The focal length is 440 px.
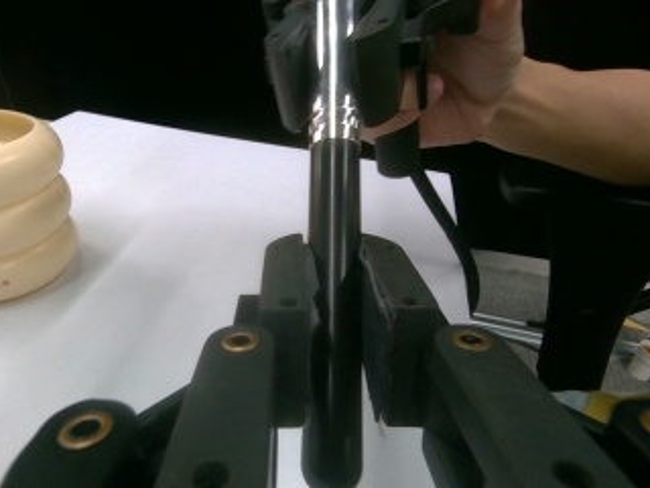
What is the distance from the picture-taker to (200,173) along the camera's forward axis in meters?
0.458

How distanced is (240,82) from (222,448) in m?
1.047

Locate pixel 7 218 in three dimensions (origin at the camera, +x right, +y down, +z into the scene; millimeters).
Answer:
(-183, -15, 238)

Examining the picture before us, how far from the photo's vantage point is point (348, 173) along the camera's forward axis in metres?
0.095

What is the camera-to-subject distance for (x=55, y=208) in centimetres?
26.8

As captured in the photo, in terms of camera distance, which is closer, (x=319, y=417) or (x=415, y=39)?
(x=319, y=417)

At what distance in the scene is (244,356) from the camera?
2.53 inches

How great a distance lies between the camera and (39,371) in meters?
0.225

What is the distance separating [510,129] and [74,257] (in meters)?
0.326

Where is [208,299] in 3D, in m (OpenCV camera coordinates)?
(-0.080, 0.038, 0.294)

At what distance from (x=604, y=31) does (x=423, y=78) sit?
0.891m

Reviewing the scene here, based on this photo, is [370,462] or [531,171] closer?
[370,462]

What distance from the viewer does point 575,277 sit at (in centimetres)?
44.7

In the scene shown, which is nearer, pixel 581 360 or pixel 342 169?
pixel 342 169

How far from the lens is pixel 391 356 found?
74 millimetres

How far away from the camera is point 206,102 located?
3.438 ft

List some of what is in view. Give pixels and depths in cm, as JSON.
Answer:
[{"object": "makeup brush", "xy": [332, 306], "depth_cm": 9.0}]

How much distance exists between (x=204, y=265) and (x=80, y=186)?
178 mm
